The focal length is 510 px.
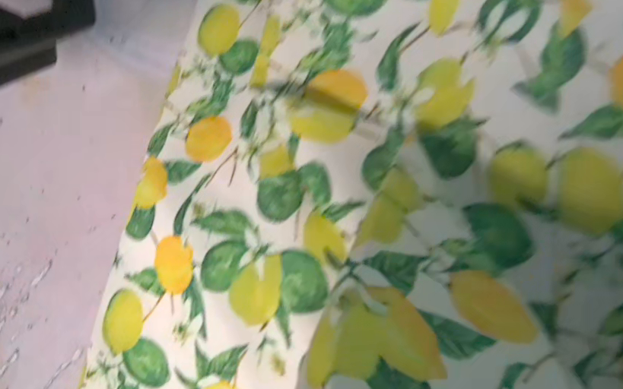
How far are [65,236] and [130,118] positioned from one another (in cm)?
6.6

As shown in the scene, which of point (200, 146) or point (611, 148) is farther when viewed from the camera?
point (200, 146)

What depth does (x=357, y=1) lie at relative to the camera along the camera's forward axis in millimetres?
205

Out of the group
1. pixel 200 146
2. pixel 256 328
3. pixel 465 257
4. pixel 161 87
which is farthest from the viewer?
pixel 161 87

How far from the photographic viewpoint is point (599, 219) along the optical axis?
0.169m

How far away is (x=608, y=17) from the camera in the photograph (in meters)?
0.179

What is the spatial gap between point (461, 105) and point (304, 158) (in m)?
0.056

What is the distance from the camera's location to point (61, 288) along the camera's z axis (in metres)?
0.237

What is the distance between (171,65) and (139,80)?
19 mm

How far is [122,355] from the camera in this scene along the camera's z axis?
0.212m

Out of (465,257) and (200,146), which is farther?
(200,146)

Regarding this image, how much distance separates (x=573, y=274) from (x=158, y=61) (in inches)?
7.57

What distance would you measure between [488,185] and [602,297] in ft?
0.137

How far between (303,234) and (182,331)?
0.210 ft

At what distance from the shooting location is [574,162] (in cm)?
17.4

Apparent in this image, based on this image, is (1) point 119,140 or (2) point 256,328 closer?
(2) point 256,328

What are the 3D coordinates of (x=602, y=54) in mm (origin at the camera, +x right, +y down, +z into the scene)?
(86, -40, 177)

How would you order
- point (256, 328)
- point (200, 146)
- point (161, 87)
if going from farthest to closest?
point (161, 87) → point (200, 146) → point (256, 328)

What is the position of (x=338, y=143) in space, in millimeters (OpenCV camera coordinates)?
(8, -17, 195)

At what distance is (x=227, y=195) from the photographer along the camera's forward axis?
20.9 centimetres

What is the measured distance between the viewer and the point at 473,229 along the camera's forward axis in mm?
174

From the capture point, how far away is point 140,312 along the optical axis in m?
0.214

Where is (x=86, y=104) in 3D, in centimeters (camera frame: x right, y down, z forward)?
(-12.1, -4.5, 25.8)
